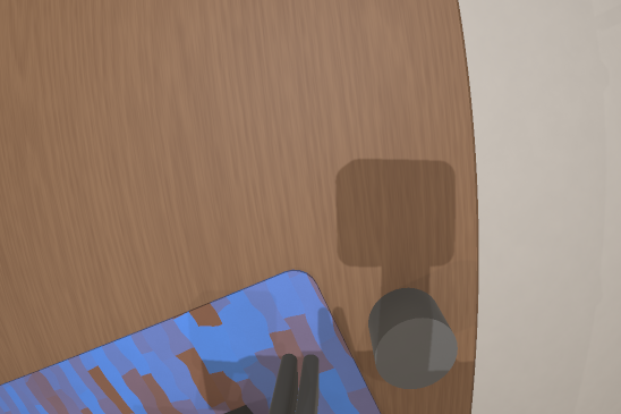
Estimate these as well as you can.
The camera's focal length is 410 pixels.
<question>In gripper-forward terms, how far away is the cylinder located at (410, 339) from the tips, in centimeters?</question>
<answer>approx. 6.6 cm</answer>
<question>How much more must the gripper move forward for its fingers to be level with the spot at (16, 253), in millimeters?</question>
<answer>approx. 97 mm</answer>
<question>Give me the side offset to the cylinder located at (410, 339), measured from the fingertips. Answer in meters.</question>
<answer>right: 0.046 m</answer>
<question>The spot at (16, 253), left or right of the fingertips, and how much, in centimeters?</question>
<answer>left: 19.9 cm</answer>
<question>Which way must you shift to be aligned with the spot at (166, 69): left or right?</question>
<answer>left</answer>
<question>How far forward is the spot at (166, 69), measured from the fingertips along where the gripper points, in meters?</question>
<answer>approx. 0.099 m</answer>
